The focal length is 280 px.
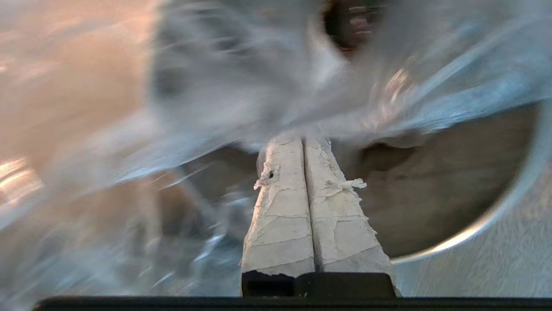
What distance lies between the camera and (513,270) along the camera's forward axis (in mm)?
497

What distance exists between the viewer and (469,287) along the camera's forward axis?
56.5 cm

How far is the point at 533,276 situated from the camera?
49.6 centimetres
